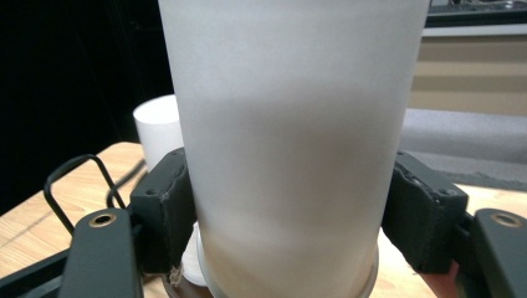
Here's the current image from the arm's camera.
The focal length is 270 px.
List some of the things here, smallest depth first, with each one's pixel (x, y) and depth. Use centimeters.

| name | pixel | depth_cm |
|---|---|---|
| black cable | [113, 190] | 24.9 |
| black cable | [76, 162] | 29.6 |

